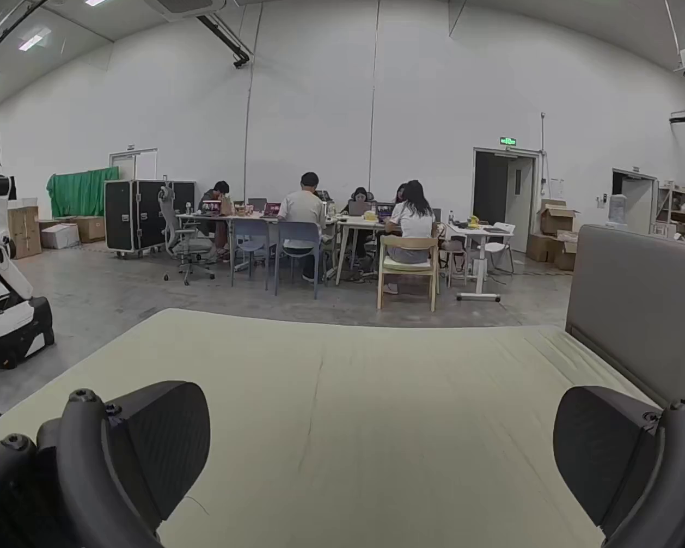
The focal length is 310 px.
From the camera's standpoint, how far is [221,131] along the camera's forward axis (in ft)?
19.06

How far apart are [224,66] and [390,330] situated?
270.38 inches

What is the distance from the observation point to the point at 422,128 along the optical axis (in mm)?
5382

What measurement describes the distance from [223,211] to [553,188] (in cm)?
638.2

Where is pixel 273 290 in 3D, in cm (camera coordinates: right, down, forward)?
(-79.1, 19.6, 348.6)

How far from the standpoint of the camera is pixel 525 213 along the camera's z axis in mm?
5897

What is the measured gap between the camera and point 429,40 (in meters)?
4.87

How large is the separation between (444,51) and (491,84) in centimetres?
120.7

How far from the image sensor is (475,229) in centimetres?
310.0

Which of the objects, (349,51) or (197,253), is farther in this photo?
(349,51)

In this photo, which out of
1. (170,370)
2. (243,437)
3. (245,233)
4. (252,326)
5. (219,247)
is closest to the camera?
(243,437)

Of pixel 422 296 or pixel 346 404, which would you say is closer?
pixel 346 404

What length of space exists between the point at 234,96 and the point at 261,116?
0.83 meters

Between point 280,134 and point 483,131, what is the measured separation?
4115mm

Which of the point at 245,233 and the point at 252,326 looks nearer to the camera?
the point at 252,326

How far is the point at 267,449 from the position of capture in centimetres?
66.8

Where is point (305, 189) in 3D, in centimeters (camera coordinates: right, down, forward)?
(-41.3, -89.3, 323.2)

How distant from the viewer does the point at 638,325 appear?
2.359 ft

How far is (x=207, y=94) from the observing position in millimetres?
5639

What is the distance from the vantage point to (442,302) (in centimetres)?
312.7

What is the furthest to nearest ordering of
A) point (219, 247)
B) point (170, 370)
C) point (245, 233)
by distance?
point (219, 247) > point (245, 233) > point (170, 370)

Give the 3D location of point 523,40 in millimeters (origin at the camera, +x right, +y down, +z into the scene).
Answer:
(3792, -5030, 4560)

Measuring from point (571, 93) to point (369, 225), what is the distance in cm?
593.7
